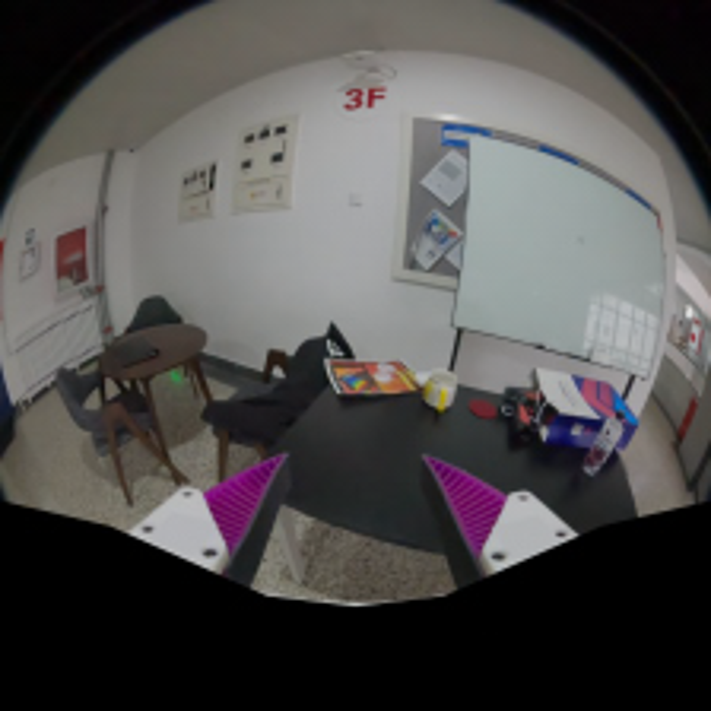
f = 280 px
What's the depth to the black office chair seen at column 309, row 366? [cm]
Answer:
Roughly 105 cm.
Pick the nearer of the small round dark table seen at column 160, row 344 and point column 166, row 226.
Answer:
The small round dark table seen at column 160, row 344.
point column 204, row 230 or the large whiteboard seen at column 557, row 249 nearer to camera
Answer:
The large whiteboard seen at column 557, row 249.
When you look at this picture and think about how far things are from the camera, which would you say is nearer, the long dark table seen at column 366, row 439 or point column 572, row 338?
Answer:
The long dark table seen at column 366, row 439.
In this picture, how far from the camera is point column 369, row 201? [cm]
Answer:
Roughly 143 cm.
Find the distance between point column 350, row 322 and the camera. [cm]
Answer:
Roughly 176 cm.
